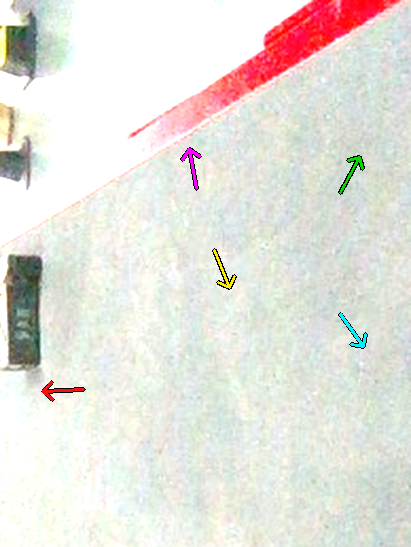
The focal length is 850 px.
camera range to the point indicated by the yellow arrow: 65.0 centimetres
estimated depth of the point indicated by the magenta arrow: 74.0 centimetres
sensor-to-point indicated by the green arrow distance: 50.6 centimetres
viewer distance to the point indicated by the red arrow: 108.6 centimetres
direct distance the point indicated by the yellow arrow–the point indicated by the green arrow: 17.9 centimetres
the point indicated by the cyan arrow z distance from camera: 48.0 centimetres
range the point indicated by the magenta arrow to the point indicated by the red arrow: 46.9 centimetres
